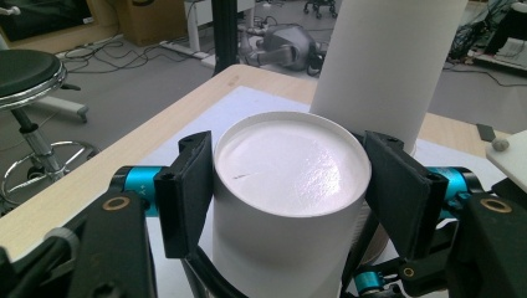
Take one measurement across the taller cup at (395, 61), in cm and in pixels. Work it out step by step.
Real size ≈ 5.7 cm
Edges: (331, 38), (438, 77)
Size in the image = √((438 - 331)² + (77 - 38)²) = 114 px
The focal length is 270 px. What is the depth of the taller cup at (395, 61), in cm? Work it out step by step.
Depth = focal length × real size / size in the image = 270 × 5.7 / 114 = 13.5 cm
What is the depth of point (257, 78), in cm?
51.1
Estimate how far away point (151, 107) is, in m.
1.495
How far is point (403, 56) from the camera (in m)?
0.123
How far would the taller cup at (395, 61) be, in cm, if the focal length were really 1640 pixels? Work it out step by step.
Depth = focal length × real size / size in the image = 1640 × 5.7 / 114 = 82.0 cm
